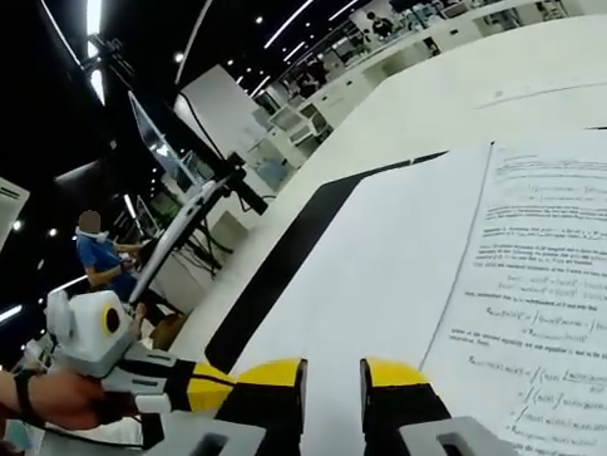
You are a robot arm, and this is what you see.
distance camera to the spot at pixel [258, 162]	4075 millimetres.
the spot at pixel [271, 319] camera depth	256 millimetres.
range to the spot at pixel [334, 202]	359 millimetres.
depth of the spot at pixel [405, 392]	78 millimetres.
